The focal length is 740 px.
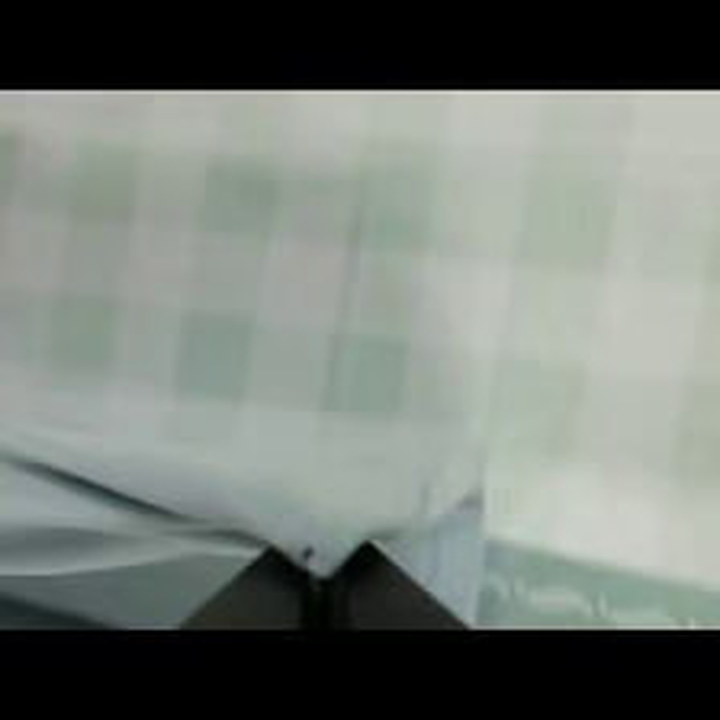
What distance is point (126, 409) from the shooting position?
38.1 cm

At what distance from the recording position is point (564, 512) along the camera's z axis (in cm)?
33.3

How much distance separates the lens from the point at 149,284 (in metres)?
0.382

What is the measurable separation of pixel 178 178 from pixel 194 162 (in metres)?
0.012

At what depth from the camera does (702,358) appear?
1.038ft

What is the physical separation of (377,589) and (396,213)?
0.783 feet

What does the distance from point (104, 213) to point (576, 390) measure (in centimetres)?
26.4

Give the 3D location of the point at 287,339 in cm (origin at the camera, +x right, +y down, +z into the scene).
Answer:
(-1.2, -3.0, 35.8)

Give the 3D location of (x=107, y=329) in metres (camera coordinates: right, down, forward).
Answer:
(-0.108, -0.037, 0.387)

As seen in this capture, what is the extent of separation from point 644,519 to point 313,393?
0.520ft

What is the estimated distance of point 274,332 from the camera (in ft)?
1.182

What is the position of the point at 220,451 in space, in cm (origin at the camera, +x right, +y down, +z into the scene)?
(-4.5, 2.5, 36.2)

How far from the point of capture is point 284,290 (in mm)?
361

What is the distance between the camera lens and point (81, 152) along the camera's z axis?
414 millimetres

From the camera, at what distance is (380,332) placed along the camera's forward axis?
1.143 ft

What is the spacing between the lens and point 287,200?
36.3cm

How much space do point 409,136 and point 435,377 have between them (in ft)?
0.380

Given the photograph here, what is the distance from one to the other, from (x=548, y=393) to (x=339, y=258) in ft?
0.381
